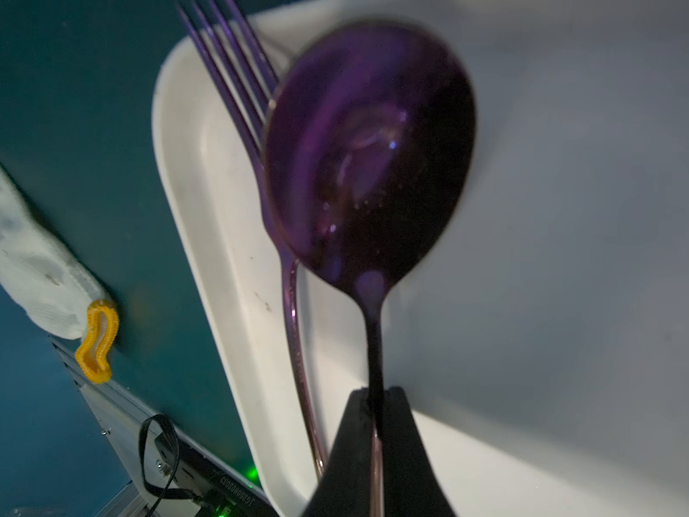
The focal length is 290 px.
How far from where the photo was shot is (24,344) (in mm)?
340

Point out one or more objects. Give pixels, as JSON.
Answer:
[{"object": "spoon", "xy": [369, 148]}]

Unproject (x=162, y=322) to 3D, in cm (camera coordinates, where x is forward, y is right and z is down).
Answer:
(17.2, -10.1, 3.3)

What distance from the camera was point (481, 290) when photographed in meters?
0.07

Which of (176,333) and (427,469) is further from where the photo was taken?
(176,333)

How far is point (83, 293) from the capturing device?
0.20m

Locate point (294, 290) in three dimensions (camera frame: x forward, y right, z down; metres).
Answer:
(0.095, -0.016, 0.009)

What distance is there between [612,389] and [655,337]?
1.5cm

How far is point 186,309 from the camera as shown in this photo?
152 mm

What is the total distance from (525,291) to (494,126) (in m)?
0.04

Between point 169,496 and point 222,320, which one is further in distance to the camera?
point 169,496

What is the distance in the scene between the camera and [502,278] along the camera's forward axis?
65mm

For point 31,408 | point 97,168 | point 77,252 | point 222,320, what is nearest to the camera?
point 222,320

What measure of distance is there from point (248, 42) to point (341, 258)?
0.05 m

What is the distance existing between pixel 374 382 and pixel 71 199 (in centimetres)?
18.9

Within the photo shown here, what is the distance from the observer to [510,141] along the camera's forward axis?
0.05 meters

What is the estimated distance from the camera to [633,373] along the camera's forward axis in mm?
59

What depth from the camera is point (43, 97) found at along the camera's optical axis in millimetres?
141
